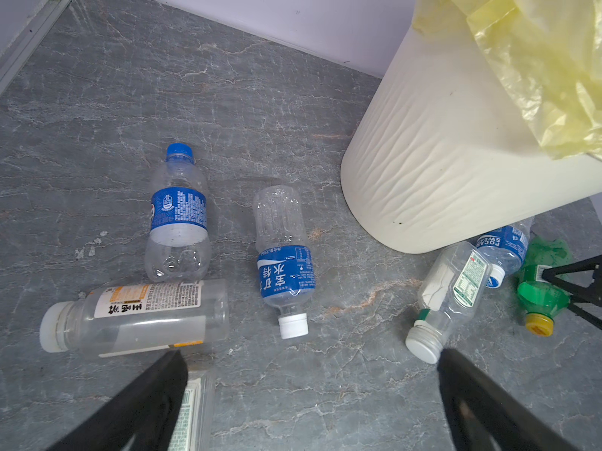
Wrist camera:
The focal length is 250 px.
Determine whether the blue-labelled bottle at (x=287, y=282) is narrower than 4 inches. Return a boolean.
True

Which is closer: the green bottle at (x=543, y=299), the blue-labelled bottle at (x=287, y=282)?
The blue-labelled bottle

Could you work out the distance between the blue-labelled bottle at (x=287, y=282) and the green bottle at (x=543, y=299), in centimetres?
39.9 centimetres

